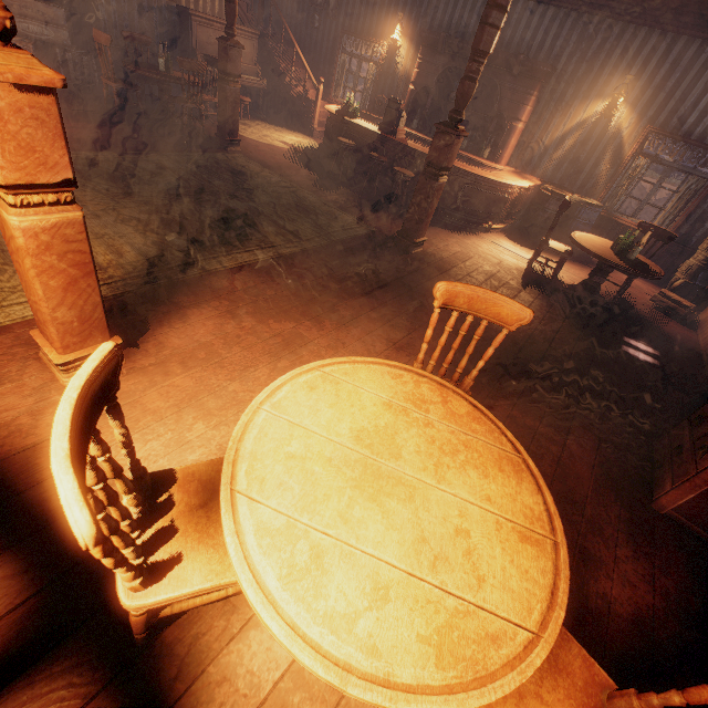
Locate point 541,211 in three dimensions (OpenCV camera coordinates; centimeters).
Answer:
(386, -293, 729)

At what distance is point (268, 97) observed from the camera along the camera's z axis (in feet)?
34.3

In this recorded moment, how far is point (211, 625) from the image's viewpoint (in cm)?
157

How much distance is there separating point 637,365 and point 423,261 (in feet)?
10.2

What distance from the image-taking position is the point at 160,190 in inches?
185

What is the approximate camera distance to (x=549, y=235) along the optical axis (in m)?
5.77

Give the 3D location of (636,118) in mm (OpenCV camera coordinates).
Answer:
(5561, -4625, 6965)

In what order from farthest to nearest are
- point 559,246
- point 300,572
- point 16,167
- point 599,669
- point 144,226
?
1. point 559,246
2. point 144,226
3. point 16,167
4. point 599,669
5. point 300,572

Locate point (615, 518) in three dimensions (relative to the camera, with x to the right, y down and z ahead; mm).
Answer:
(1920, 1205, 2598)

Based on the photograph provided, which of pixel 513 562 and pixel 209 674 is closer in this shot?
pixel 513 562

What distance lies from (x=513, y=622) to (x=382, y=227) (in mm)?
5671

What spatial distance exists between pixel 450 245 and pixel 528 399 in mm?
3634

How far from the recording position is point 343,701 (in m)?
1.49

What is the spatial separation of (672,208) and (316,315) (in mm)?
8062

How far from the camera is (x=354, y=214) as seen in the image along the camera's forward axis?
20.0 ft

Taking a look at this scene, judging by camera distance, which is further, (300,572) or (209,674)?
(209,674)

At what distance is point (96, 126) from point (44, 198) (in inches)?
241

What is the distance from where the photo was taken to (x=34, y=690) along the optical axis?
130cm

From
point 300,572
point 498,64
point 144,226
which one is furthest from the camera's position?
point 498,64

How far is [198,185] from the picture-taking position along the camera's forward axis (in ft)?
17.0

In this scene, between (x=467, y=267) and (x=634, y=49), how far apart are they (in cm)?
565

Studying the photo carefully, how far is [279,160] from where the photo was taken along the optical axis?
736 centimetres

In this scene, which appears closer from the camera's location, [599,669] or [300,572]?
[300,572]
